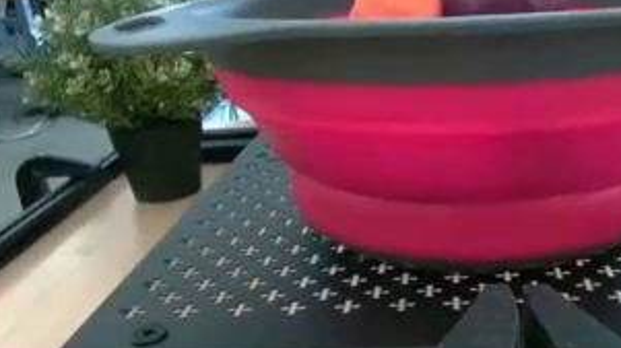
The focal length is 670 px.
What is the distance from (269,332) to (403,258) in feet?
0.147

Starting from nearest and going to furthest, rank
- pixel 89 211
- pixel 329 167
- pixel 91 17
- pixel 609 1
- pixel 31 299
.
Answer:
pixel 329 167 < pixel 609 1 < pixel 31 299 < pixel 91 17 < pixel 89 211

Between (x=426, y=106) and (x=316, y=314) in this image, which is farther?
(x=316, y=314)

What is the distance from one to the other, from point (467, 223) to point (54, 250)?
0.495 meters

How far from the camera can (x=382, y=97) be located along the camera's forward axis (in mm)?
163

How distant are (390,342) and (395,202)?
0.131 feet

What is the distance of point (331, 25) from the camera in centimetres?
15.6

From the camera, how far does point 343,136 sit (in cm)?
17.8

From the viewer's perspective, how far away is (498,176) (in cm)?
17.4

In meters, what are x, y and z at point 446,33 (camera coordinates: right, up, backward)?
(0.030, 0.031, -0.146)

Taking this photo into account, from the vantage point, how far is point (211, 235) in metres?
0.258

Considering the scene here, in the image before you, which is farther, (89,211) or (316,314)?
(89,211)

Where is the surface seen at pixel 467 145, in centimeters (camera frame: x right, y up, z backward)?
(4.0, 0.7, -16.5)

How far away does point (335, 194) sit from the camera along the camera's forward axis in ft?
0.678

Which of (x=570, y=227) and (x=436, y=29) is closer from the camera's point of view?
(x=436, y=29)

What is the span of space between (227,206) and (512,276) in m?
0.129

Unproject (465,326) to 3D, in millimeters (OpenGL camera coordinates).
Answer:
(20, -20, -84)

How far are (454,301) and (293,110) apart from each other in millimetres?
72

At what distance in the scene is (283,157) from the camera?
0.697 ft

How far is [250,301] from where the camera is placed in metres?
0.209

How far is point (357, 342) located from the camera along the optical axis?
0.181 metres

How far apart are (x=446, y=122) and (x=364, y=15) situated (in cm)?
8.4

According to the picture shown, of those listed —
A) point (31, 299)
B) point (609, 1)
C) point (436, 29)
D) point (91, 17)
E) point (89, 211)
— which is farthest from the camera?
point (89, 211)
